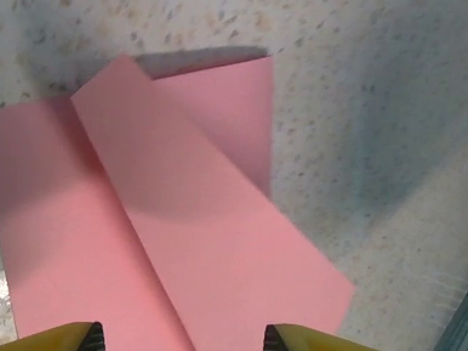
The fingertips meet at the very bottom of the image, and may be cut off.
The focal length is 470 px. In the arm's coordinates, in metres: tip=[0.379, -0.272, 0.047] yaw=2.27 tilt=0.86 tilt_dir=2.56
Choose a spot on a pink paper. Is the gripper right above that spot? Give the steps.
Pink paper: at (73, 255)
Spot straight below the gripper: (78, 287)
Offset right in the image ≈ -0.001 m
Offset up in the image ≈ 0.008 m
Image right, in the arm's axes = (cos(yaw), sin(yaw)) = (cos(2.27), sin(2.27)) = (-0.644, 0.765)
Image up, in the arm's axes = (-sin(yaw), cos(yaw)) = (-0.765, -0.644)
Move = offset right · image right + offset up · image up = -0.001 · (-0.644, 0.765) + 0.008 · (-0.765, -0.644) = (-0.005, -0.006) m
New position = tip + move = (0.379, -0.272) + (-0.005, -0.006) = (0.374, -0.278) m
Distance to move = √((-0.005)² + (-0.006)²) = 0.008 m
Lined up (within 0.02 m)? 0.008 < 0.02, so yes
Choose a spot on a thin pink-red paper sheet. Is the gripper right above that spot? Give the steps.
Thin pink-red paper sheet: at (161, 243)
Spot straight below the gripper: (78, 287)
Offset right in the image ≈ 0.020 m
Offset up in the image ≈ 0.008 m
Image right, in the arm's axes = (cos(yaw), sin(yaw)) = (cos(2.27), sin(2.27)) = (-0.644, 0.765)
Image up, in the arm's axes = (-sin(yaw), cos(yaw)) = (-0.765, -0.644)
Move = offset right · image right + offset up · image up = 0.020 · (-0.644, 0.765) + 0.008 · (-0.765, -0.644) = (-0.019, 0.010) m
New position = tip + move = (0.379, -0.272) + (-0.019, 0.010) = (0.360, -0.262) m
Distance to move = √((-0.019)² + 0.010²) = 0.021 m
Lined up (within 0.02 m)? 0.021 ≥ 0.02, so no
